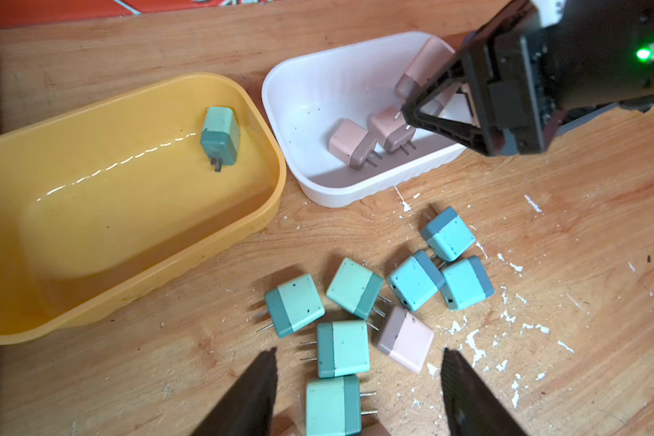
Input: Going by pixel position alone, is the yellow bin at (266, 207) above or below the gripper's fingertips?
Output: Above.
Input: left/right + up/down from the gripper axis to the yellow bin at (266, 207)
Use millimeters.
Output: 78 millimeters left / 20 millimeters down.
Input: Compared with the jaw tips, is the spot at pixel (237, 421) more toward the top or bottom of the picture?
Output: Bottom.
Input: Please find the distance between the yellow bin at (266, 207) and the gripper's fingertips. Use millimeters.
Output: Roughly 171 millimeters.
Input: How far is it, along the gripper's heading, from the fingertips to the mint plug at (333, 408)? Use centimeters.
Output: 6.9 centimeters forward.
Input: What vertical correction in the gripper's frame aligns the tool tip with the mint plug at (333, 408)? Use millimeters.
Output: 152 millimeters down.
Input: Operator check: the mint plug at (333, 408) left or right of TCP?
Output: Left!
